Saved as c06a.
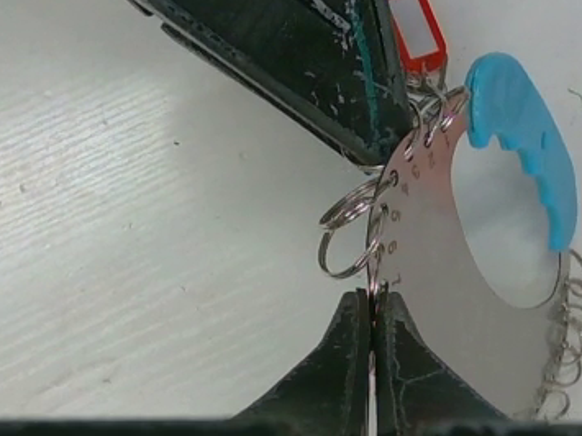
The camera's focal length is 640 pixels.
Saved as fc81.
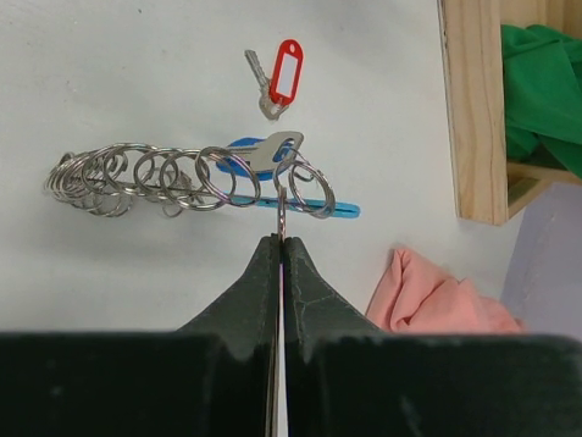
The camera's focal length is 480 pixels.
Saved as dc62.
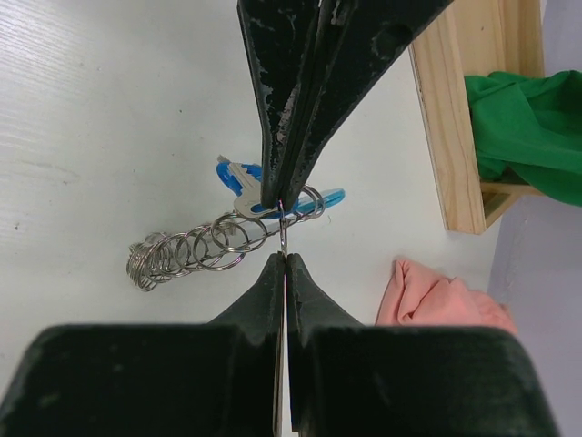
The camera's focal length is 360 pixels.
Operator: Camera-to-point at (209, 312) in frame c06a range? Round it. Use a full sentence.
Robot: From the look of it, the point at (209, 312) in frame c06a is 26 centimetres from the camera.
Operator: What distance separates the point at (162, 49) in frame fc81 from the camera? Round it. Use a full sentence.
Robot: Looking through the camera, the point at (162, 49) in frame fc81 is about 28 centimetres away.
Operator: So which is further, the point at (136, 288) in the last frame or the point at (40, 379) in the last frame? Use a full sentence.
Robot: From the camera's viewpoint, the farther of the point at (136, 288) in the last frame and the point at (40, 379) in the last frame is the point at (136, 288) in the last frame.
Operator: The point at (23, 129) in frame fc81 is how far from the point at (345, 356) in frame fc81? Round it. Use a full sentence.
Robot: The segment joining the point at (345, 356) in frame fc81 and the point at (23, 129) in frame fc81 has a length of 26 centimetres.
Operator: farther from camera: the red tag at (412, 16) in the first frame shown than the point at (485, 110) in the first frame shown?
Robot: Yes
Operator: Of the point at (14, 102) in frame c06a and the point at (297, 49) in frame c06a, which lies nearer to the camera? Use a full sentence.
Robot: Of the point at (14, 102) in frame c06a and the point at (297, 49) in frame c06a, nearest the camera position is the point at (297, 49) in frame c06a.
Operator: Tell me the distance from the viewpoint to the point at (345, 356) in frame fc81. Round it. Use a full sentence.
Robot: From where the picture was taken, the point at (345, 356) in frame fc81 is about 3 centimetres away.
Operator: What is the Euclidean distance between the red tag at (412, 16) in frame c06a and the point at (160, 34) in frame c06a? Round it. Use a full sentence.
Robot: The direct distance between the red tag at (412, 16) in frame c06a and the point at (160, 34) in frame c06a works out to 11 centimetres.
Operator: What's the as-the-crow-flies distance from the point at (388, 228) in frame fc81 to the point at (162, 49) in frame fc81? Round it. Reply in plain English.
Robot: Straight-line distance, the point at (388, 228) in frame fc81 to the point at (162, 49) in frame fc81: 27 centimetres.
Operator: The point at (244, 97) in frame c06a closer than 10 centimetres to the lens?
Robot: No
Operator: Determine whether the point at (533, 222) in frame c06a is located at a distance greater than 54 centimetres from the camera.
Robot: No
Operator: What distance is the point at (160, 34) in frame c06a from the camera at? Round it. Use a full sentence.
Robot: The estimated depth of the point at (160, 34) in frame c06a from the camera is 28 centimetres.
